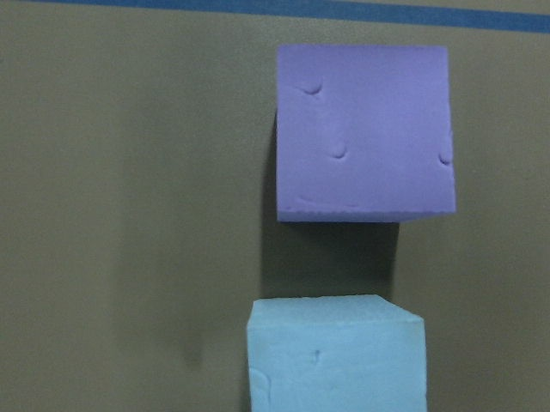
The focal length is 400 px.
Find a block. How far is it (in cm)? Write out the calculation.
Location: (365, 133)
Edge pixels: (277, 133), (451, 133)
Size in the image = 451 - 277 = 174 px
Real size ≈ 6.0 cm
Depth = focal length × real size / size in the image = 400 × 6.0 / 174 = 13.8 cm
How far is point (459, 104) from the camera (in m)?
0.200
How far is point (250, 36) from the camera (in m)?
0.203
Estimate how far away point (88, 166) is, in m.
0.196
